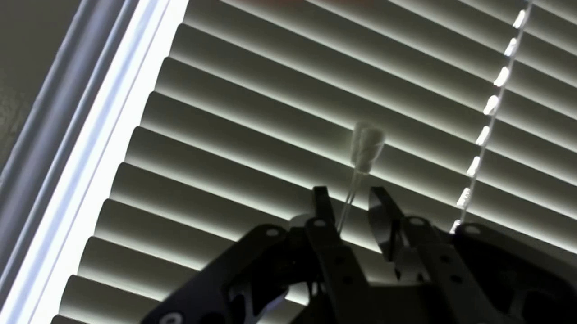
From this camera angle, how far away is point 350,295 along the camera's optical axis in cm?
8.1

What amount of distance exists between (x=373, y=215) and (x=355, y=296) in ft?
0.276

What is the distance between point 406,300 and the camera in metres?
0.089

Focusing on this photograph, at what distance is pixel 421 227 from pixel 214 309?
8.0 cm

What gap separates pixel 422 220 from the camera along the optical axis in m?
0.130

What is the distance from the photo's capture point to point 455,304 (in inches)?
3.04

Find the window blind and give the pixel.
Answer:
(252, 130)

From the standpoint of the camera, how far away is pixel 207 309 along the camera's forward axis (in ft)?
0.278

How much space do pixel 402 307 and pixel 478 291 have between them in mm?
19

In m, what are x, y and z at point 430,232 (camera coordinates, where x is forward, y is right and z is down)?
(0.122, 0.051, 0.025)

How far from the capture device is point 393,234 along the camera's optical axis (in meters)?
0.133

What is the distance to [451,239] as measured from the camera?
0.399ft

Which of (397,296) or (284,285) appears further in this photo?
(284,285)

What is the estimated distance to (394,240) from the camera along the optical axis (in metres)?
0.134

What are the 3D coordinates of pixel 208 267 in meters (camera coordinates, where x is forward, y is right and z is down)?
(0.101, -0.025, 0.032)

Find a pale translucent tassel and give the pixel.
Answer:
[368,149]
